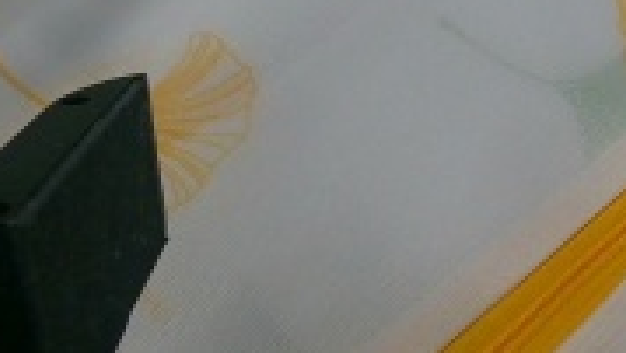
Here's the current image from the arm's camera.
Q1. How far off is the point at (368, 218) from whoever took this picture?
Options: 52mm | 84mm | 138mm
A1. 138mm

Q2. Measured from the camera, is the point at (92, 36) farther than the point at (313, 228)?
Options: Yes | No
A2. Yes

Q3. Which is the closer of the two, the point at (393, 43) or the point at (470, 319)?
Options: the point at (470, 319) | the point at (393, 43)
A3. the point at (470, 319)

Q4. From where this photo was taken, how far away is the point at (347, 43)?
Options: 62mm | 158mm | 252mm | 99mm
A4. 158mm

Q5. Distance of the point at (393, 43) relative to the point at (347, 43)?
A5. 10mm

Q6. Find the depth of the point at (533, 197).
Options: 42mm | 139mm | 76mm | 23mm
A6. 139mm

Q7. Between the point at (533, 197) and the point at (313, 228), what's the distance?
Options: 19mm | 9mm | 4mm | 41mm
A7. 41mm

